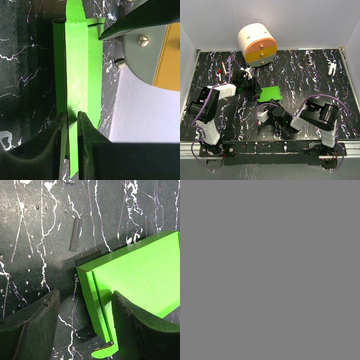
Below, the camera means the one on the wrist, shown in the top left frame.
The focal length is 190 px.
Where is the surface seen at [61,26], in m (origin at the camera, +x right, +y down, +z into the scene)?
(-0.019, -0.042, 0.128)

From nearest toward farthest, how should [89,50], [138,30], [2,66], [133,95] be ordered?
[2,66]
[89,50]
[138,30]
[133,95]

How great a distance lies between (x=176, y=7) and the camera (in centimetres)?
13.3

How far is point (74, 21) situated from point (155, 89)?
0.506 meters

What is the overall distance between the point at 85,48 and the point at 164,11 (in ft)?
0.203

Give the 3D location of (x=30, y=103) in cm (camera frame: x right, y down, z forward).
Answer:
(-4.6, 1.0, 14.8)

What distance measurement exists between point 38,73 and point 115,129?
1.808ft

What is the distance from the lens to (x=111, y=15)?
0.340 metres

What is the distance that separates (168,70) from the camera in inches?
16.23

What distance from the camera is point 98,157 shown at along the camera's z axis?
33 mm

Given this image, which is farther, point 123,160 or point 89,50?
point 89,50

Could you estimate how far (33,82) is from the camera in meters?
0.147

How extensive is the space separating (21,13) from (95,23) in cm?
7.9

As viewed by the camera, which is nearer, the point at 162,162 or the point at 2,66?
the point at 162,162

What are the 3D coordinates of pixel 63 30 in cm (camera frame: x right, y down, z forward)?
(-1.7, -3.9, 12.7)

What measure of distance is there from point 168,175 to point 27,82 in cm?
12.4

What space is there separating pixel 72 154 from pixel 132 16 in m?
0.122

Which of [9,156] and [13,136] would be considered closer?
[9,156]

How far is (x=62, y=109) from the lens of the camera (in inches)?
5.89

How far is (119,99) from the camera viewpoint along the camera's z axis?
63.6 centimetres

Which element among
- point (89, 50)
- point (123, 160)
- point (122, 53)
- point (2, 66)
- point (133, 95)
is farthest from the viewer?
point (133, 95)

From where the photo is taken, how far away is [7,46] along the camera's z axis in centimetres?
11.2

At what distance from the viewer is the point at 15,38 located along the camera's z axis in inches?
4.59
